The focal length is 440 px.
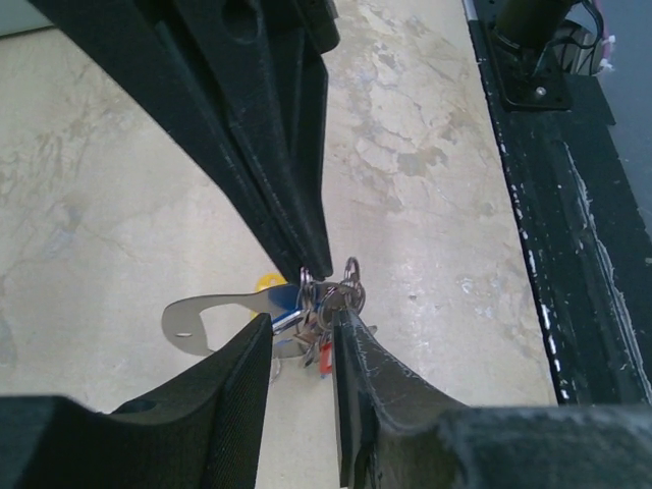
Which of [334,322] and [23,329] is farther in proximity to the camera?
[23,329]

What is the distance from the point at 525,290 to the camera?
34.0 cm

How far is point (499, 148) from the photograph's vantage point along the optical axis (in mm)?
403

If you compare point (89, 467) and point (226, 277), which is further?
point (226, 277)

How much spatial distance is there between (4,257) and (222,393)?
0.307 m

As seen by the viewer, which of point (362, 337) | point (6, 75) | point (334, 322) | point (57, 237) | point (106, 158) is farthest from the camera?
point (6, 75)

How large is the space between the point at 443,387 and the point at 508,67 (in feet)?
1.070

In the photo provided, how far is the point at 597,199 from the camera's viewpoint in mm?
381

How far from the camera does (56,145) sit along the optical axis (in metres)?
0.352

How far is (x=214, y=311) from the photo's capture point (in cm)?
30.6

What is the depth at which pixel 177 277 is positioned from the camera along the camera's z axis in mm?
314

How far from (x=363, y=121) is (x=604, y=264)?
9.32 inches

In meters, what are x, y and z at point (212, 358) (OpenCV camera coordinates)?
(-0.027, 0.027, 0.102)

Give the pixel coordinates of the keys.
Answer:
(329, 307)

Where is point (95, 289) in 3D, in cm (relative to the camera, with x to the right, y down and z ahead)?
(-16.0, 3.1, 30.3)

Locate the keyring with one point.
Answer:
(199, 324)

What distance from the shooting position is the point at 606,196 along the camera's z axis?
1.257 feet

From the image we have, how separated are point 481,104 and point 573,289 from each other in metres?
0.198

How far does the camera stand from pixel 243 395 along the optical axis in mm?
90
